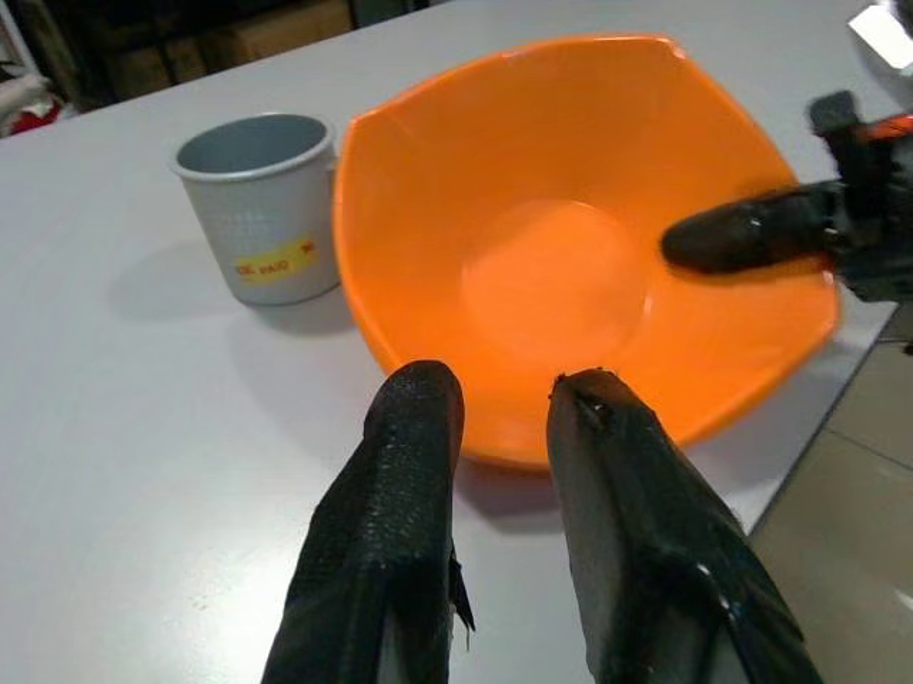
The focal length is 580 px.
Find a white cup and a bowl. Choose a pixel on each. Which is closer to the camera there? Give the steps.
White cup: at (254, 174), depth ≈ 26.3 cm
Bowl: at (511, 191), depth ≈ 28.9 cm
Comparison: 26.3 < 28.9
Closer: white cup
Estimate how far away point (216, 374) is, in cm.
30.2
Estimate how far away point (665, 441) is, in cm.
7.3
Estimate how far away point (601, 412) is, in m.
0.08
